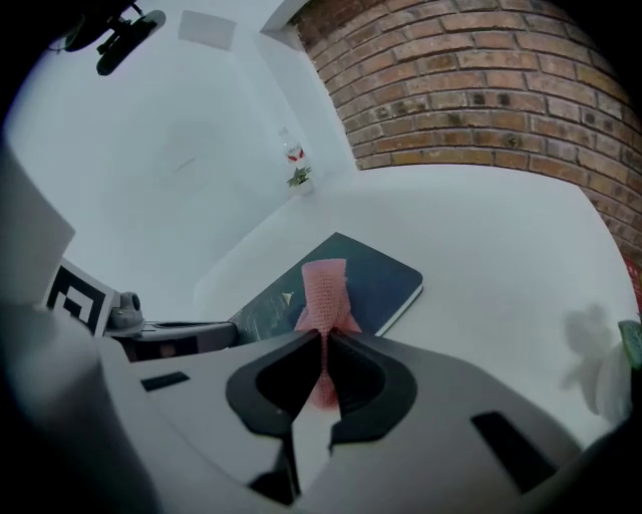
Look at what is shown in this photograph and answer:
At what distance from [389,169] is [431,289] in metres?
0.368

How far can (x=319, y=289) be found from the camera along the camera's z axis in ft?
0.349

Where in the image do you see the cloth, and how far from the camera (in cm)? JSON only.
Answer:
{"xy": [325, 289], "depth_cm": 10.6}

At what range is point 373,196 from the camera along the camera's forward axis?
28.9 centimetres

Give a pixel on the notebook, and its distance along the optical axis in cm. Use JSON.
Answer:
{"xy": [390, 281], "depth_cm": 12.9}

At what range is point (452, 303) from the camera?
104 mm

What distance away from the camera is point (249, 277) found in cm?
26.7

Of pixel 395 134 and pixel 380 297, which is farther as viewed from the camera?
pixel 395 134

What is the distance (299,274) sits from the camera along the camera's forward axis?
190 mm

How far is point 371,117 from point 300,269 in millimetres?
613

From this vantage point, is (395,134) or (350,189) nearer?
(350,189)

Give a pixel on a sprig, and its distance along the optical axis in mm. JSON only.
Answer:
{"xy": [299, 178], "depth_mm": 437}

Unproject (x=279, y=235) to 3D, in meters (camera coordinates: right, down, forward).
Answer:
(-0.106, -0.041, 0.340)

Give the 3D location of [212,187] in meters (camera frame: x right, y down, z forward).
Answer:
(-0.377, -0.219, 0.415)

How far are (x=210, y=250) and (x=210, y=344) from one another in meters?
0.445

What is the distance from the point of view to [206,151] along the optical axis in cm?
37.0

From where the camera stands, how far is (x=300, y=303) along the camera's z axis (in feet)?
0.508

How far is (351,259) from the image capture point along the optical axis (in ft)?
0.559

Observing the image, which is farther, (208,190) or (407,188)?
(208,190)

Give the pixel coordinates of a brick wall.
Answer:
[482,80]

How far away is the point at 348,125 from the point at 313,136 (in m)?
0.169
